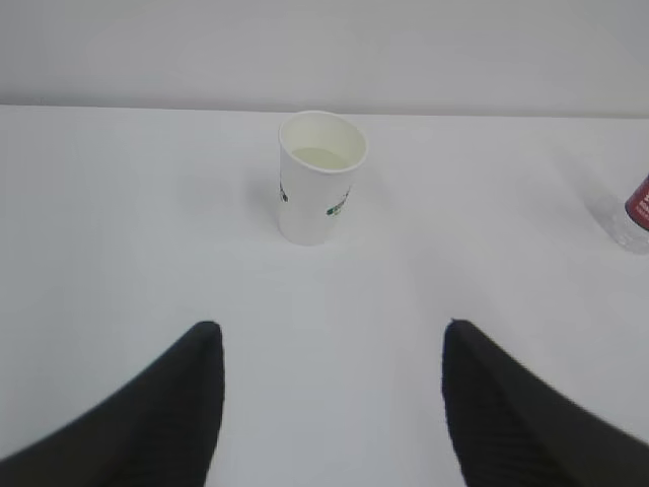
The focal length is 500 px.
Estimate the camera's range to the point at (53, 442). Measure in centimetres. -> 7.1 cm
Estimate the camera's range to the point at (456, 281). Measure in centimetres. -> 51.4 cm
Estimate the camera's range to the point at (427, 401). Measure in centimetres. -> 41.6 cm
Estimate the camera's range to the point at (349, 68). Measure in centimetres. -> 67.3 cm
